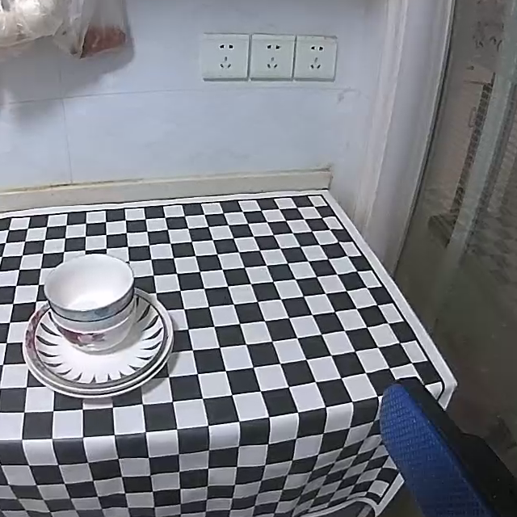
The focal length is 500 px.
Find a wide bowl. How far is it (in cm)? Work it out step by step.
Pixel: (93, 288)
Edges: (49, 304), (133, 281)
Size in pixels = √((133 - 49)² + (304 - 281)²) = 87 px
Physical size ≈ 11.7 cm
Depth = focal length · physical size / size in pixels = 500 · 11.7 / 87 = 67.2 cm
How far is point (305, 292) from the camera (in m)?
0.855
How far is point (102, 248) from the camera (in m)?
0.959
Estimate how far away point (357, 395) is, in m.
0.668
